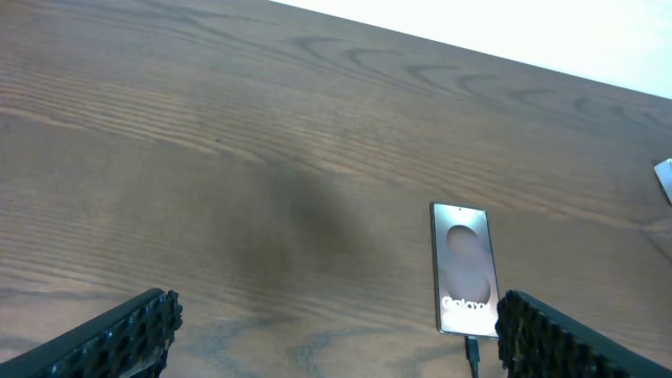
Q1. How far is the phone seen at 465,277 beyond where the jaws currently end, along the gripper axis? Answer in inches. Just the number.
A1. 10

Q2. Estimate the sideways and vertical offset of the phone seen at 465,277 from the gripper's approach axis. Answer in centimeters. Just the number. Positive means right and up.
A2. [+15, -20]

